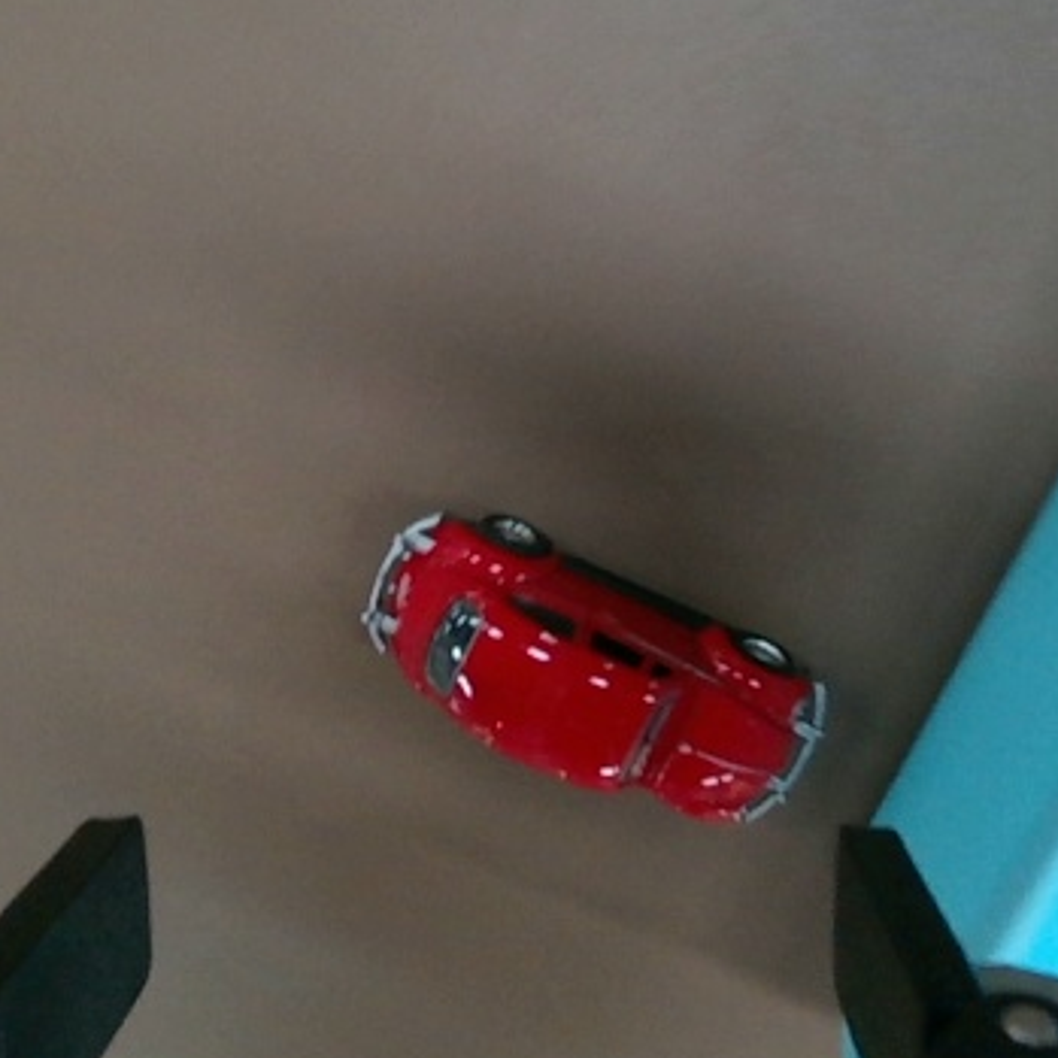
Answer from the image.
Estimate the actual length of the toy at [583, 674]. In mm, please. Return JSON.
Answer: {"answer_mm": 112}
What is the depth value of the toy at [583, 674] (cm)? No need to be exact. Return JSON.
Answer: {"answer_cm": 26}
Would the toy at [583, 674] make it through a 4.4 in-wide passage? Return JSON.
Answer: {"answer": true}
